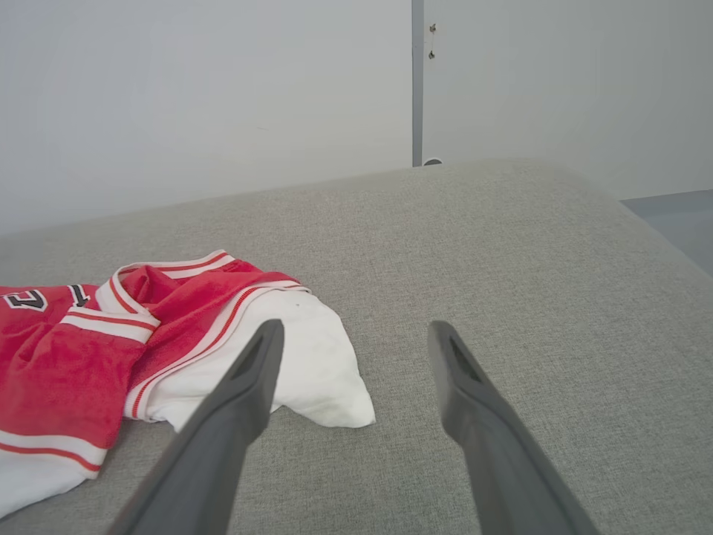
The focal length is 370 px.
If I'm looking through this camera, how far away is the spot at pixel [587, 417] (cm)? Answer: 20.3
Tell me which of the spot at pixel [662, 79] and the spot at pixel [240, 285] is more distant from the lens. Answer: spot at pixel [662, 79]
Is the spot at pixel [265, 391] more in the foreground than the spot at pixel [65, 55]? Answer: Yes.
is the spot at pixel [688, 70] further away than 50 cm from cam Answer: Yes.
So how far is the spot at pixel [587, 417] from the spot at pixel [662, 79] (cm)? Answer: 79.5
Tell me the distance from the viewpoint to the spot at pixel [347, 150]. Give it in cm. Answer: 65.3
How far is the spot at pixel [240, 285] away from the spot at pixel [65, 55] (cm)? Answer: 52.5
